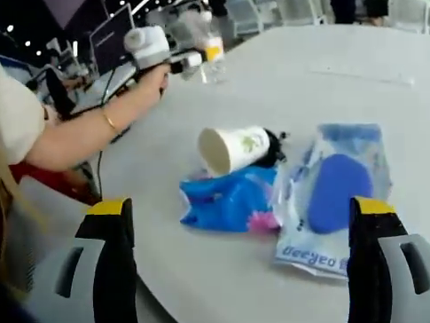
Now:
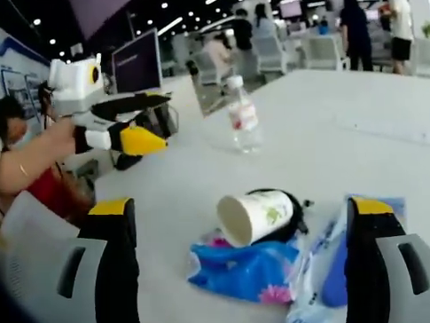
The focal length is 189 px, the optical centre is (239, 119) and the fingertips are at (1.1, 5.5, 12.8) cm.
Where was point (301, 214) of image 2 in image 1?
[278, 145]
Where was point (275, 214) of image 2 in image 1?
[251, 143]
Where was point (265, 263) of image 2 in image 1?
[246, 189]
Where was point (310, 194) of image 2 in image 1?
[286, 128]
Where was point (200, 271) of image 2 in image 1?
[191, 210]
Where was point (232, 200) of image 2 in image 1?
[210, 132]
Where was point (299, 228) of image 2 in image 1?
[277, 158]
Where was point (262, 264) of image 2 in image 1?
[244, 191]
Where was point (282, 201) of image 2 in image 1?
[257, 131]
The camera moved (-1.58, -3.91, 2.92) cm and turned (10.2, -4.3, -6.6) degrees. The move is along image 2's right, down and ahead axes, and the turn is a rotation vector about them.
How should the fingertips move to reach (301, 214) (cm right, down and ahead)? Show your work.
Same point in image 1: (278, 145)
Lens distortion: too large to triangulate
Estimated depth ≈ 23.1 cm
Right of the camera ≈ 8.7 cm
Down from the camera ≈ 13.4 cm
From the fingertips = (right, down, depth) - fingertips = (8.7, 13.4, 23.1) - (1.1, 5.5, 12.8) = (7.6, 7.9, 10.3) cm
Between the fingers? no
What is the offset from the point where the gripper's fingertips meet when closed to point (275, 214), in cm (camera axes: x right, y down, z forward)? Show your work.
Same point in image 1: (251, 143)
Lens distortion: too large to triangulate
Estimated depth ≈ 20.4 cm
Right of the camera ≈ 4.4 cm
Down from the camera ≈ 11.6 cm
From the fingertips = (right, down, depth) - fingertips = (4.4, 11.6, 20.4) - (1.1, 5.5, 12.8) = (3.3, 6.1, 7.6) cm
Between the fingers? no
